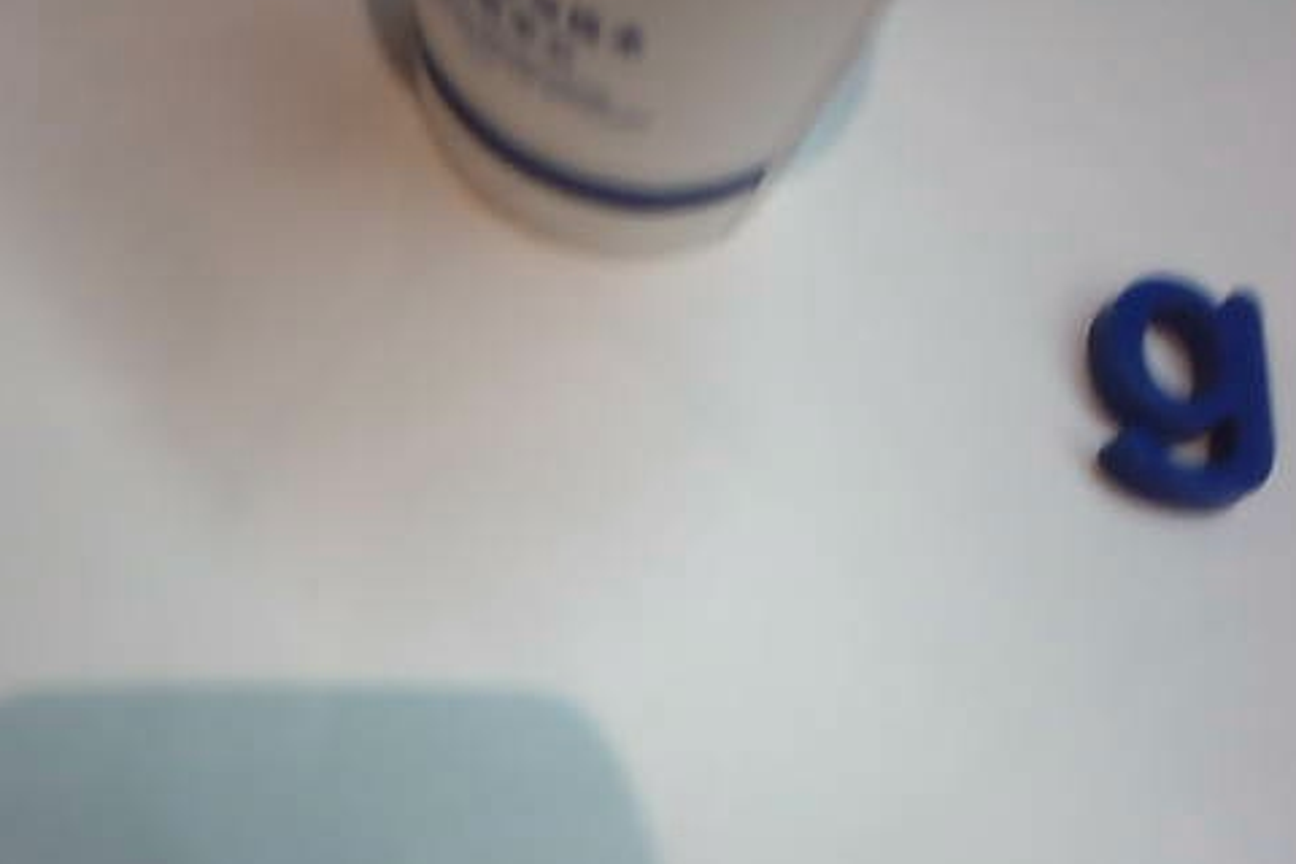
The breadth of the blue letter located at (x=1186, y=384) is about 2.2 centimetres.
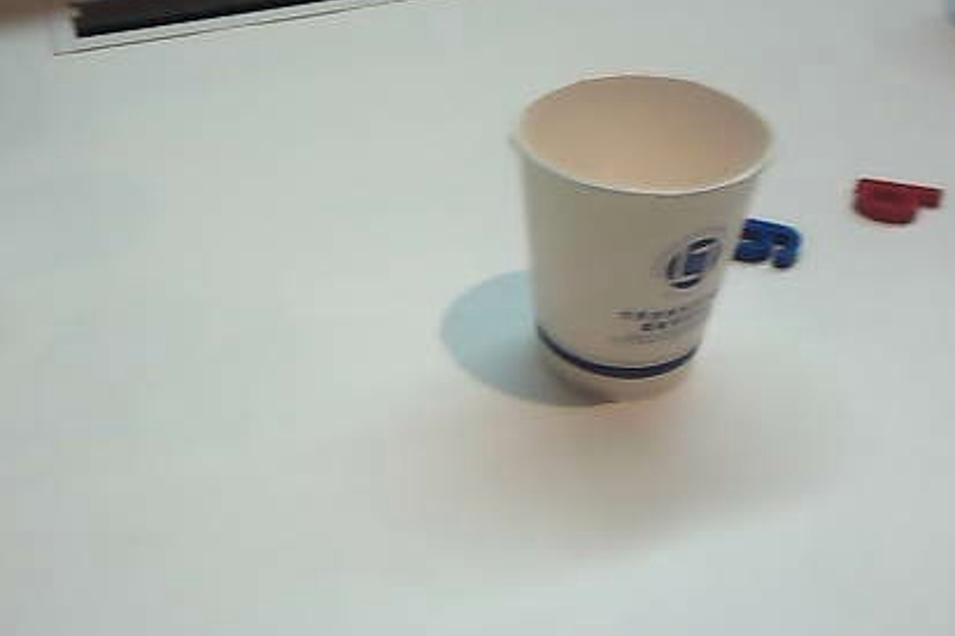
The breadth of the paper cup located at (x=644, y=227) is about 6.3 centimetres.
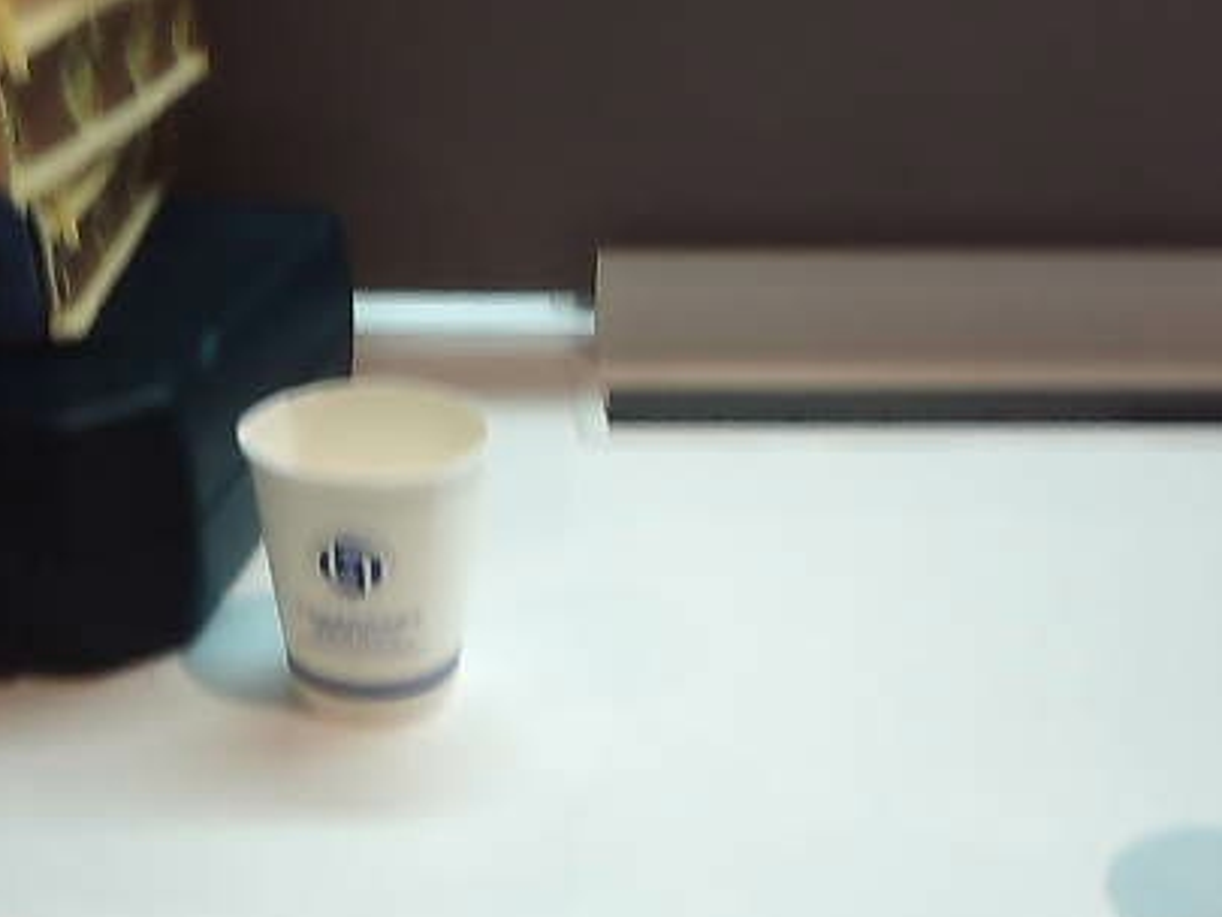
The breadth of the smaller-looking cup located at (x=366, y=541) is about 5.9 centimetres.
